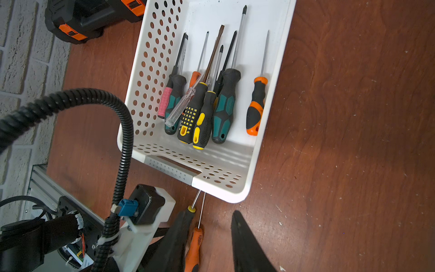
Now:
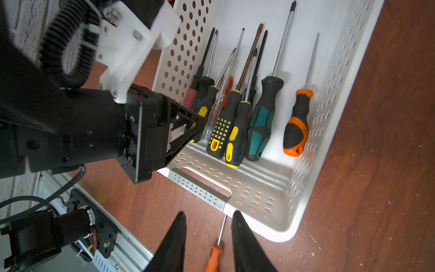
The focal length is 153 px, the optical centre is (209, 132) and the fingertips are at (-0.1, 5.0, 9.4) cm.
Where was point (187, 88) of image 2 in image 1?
[164, 87]
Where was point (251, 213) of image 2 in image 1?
[215, 183]
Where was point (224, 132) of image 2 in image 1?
[191, 118]
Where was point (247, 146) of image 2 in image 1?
[212, 129]
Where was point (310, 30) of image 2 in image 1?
[262, 28]
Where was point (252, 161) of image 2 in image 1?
[218, 143]
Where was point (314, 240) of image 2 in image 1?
[280, 210]
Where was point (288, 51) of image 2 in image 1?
[245, 47]
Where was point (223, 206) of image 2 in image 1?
[191, 180]
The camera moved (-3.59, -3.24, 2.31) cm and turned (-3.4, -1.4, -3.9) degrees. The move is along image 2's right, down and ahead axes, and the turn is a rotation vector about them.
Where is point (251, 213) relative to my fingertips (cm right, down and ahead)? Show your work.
In image 1: (215, 183)
Lens distortion: small
Corrected for the turn = (215, 183) rotated by (3.4, 1.4, 3.9) degrees = (215, 174)
Disparity in y = 174 - 213 = -39 px
Pixels from centre = 174 - 132 = 42 px
Depth = (focal length × move down - pixels from centre × move ahead) / disparity = (153 × (-3.24) - 42 × 2.31) / (-39) = (-495.72 - 97.02) / (-39) = -592.74 / (-39) = 15.2 cm
Right of the camera ≈ 4.2 cm
Down from the camera ≈ 7.5 cm
Offset = (right, down, depth) - fingertips = (4.2, 7.5, 15.2) - (-0.1, 5.0, 9.4) = (4.3, 2.5, 5.8) cm
Between the fingers? no
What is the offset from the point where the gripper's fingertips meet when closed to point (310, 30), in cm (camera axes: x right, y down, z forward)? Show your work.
In image 1: (262, 28)
Lens distortion: small
Corrected for the turn = (262, 28) rotated by (3.4, 1.4, 3.9) degrees = (276, 17)
Disparity in x = 276 - 310 = -34 px
Pixels from centre = 276 - 209 = 67 px
Depth = (focal length × move right - pixels from centre × move ahead) / disparity = (153 × (-3.59) - 67 × 2.31) / (-34) = (-549.27 - 154.77) / (-34) = -704.04 / (-34) = 20.7 cm
Right of the camera ≈ 13.7 cm
Down from the camera ≈ -13.0 cm
Offset = (right, down, depth) - fingertips = (13.7, -13.0, 20.7) - (-0.1, 5.0, 9.4) = (13.8, -18.0, 11.3) cm
Between the fingers? no
